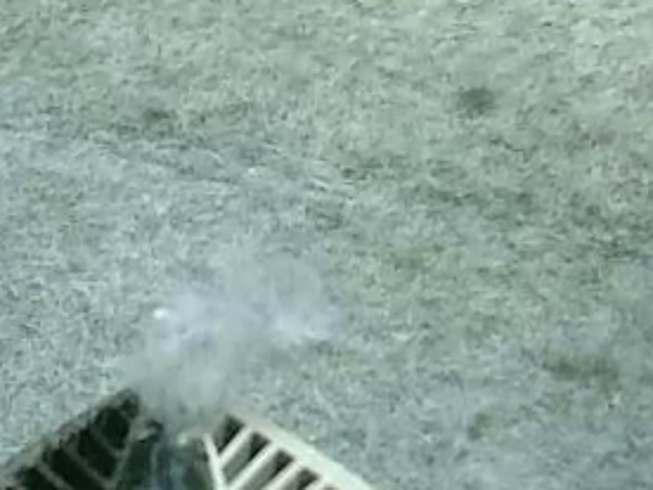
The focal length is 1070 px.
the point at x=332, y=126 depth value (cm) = 23
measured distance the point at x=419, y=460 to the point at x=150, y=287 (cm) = 6
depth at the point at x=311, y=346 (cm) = 20
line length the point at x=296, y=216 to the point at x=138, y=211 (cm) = 3
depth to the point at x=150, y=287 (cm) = 21
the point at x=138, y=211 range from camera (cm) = 22
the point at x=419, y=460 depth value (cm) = 19
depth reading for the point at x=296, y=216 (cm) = 22
